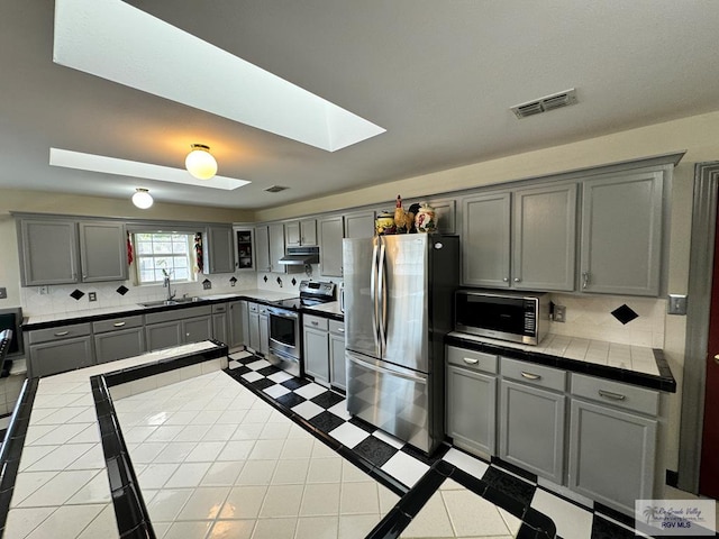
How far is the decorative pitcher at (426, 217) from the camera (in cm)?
245.7
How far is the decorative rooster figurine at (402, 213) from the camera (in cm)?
259.0
